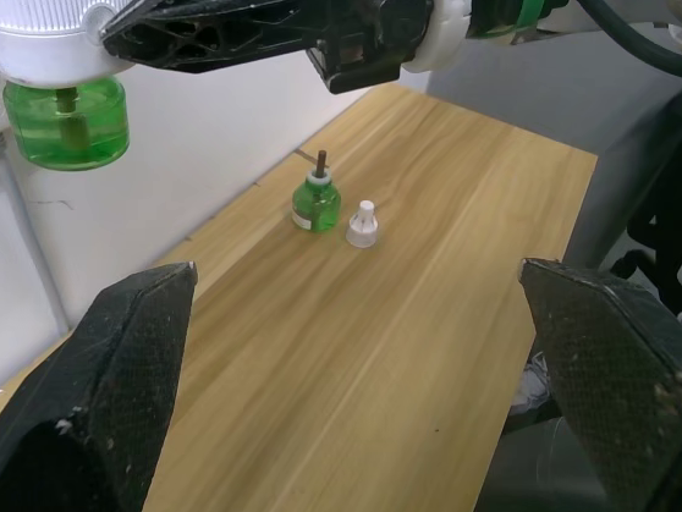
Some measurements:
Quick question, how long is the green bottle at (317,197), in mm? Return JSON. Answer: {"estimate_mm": 64}
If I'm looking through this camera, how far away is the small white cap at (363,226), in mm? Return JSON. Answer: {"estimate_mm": 429}
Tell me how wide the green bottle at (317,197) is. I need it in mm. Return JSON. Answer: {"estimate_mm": 38}
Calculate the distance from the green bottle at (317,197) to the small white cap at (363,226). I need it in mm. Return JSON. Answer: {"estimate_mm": 50}
